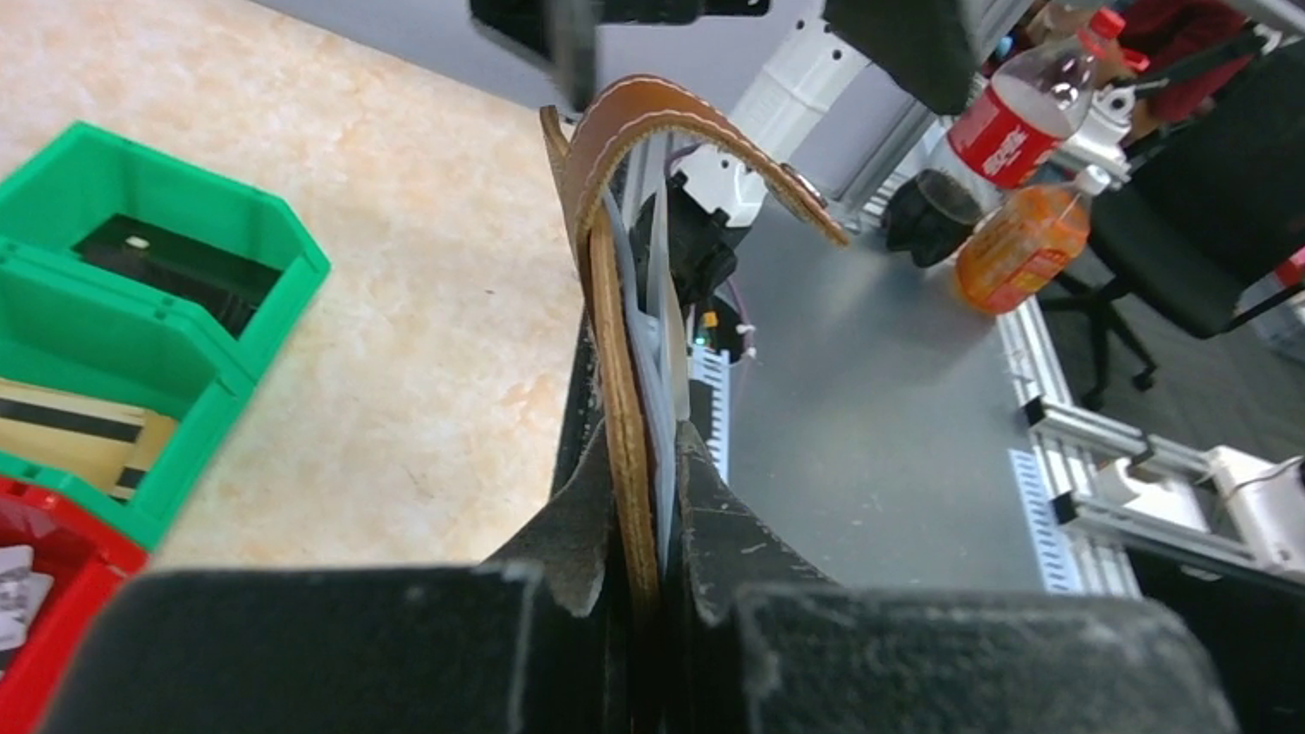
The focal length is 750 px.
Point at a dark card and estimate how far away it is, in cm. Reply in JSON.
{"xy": [169, 263], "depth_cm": 52.5}
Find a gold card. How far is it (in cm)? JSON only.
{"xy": [55, 418], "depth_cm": 44.5}
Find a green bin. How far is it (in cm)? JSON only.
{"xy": [279, 244], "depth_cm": 54.7}
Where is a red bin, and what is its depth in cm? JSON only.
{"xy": [71, 588], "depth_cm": 37.3}
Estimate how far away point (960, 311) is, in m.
0.928
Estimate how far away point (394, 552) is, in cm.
49.2
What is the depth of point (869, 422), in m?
0.743
